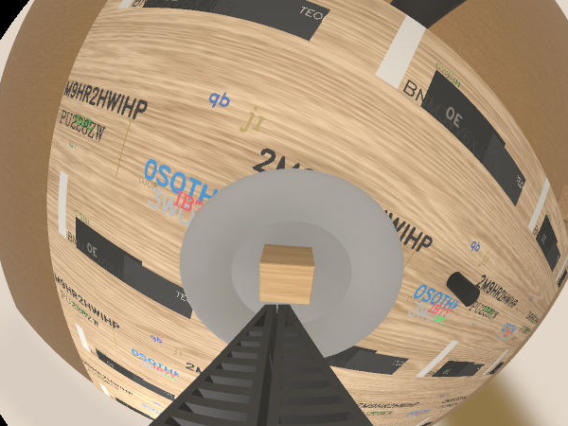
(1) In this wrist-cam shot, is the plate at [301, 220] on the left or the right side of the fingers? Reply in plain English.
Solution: In this image, the plate at [301, 220] sits on the gripper's right.
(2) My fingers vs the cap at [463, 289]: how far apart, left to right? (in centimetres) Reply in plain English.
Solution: Measured sideways from the fingers, the position of the cap at [463, 289] is 15 centimetres right.
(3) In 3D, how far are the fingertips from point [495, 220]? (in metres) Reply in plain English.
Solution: Measured at the fingertips, my distance to point [495, 220] is 0.21 metres.
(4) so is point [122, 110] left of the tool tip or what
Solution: Yes.
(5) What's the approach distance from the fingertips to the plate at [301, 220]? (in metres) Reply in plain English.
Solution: Ignoring sideways offset, the plate at [301, 220] is ahead of the fingertips along the approach axis by 0.05 metres.
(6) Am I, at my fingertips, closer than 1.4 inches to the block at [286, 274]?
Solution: Yes.
